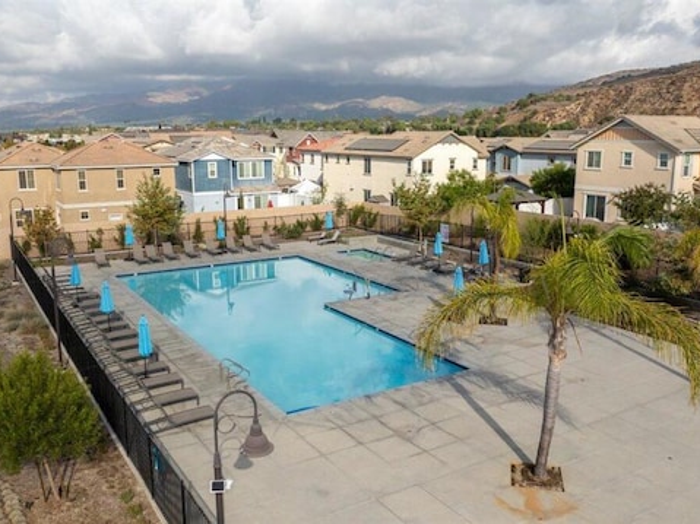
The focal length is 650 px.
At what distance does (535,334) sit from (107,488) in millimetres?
13850

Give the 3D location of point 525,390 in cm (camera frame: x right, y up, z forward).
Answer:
(439, -322, 1628)

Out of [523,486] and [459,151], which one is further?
[459,151]

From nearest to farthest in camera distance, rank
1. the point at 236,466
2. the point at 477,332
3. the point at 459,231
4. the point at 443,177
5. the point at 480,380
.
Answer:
the point at 236,466
the point at 480,380
the point at 477,332
the point at 459,231
the point at 443,177

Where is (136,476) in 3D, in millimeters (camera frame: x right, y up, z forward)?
(-4025, -4053, 12202)

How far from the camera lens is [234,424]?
1446 centimetres

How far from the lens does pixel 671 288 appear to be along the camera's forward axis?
887 inches

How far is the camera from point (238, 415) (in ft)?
49.2

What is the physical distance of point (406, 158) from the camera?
49797mm

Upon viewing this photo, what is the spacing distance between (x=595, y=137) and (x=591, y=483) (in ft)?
106

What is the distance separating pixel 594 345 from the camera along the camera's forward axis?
19.8 meters

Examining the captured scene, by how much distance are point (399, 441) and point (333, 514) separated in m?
3.04

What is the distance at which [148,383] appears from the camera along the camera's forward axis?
622 inches

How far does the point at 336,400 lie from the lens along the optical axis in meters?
17.6

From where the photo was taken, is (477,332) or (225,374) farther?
(477,332)

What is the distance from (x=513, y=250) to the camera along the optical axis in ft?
76.0

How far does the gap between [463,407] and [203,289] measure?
18145mm

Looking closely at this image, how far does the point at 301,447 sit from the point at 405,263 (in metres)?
19.9

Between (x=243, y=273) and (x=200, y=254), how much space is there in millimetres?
3222

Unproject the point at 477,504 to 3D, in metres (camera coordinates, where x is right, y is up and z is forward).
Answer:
(2.17, -4.15, 11.12)

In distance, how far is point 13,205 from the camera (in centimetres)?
4421

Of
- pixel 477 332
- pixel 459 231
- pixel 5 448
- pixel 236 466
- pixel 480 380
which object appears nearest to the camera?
pixel 5 448

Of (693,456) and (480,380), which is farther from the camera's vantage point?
(480,380)
